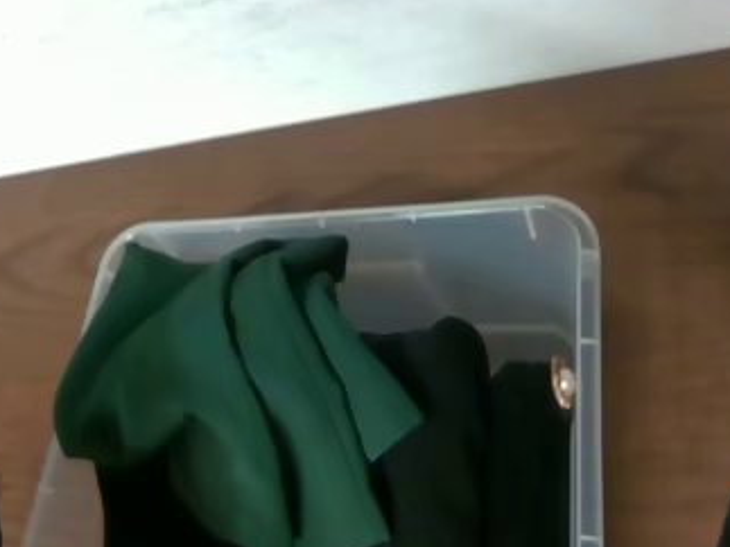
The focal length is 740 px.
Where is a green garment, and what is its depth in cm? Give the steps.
Pixel: (224, 374)
Edge pixels: (237, 252), (237, 545)
Size in the image = 545 - 252 = 293 px
Actual size ~ 13.8 cm
Depth = focal length * actual size / size in the image = 740 * 13.8 / 293 = 34.9 cm
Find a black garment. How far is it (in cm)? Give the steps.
Pixel: (527, 464)
Edge pixels: (487, 522), (568, 522)
Size in the image = 568 - 487 = 81 px
Actual size ~ 3.4 cm
Depth = focal length * actual size / size in the image = 740 * 3.4 / 81 = 31.1 cm
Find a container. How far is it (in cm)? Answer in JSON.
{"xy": [487, 261], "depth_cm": 39.5}
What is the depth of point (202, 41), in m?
0.523
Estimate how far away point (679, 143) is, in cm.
48.3
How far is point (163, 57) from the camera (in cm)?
54.0
